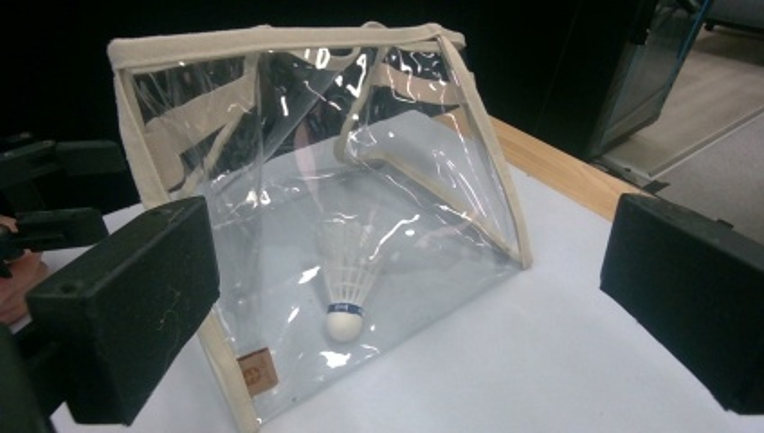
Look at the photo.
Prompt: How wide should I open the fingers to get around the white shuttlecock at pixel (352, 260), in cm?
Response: My estimate is 4.1 centimetres.

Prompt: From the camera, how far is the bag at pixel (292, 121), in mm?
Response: Estimated at 353 millimetres.

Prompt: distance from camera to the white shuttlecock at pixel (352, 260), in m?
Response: Around 0.342 metres.

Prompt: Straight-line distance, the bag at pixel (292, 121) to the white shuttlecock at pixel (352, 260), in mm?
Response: About 136 millimetres.

